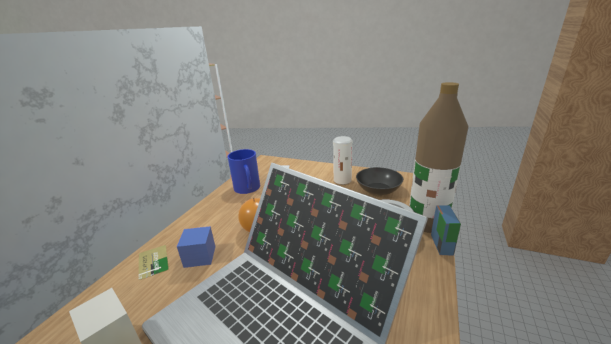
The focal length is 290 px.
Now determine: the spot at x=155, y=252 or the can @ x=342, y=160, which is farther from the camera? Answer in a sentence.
The can @ x=342, y=160 is the more distant one.
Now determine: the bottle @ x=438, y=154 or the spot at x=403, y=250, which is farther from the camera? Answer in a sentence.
The bottle @ x=438, y=154 is the more distant one.
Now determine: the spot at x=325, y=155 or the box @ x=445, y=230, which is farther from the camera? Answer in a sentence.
The spot at x=325, y=155 is the more distant one.
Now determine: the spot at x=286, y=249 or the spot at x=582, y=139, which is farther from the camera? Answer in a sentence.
The spot at x=582, y=139 is the more distant one.
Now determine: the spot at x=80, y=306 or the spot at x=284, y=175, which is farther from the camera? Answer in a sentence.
The spot at x=284, y=175 is the more distant one.
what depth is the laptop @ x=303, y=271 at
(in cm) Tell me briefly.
About 50.8 centimetres.
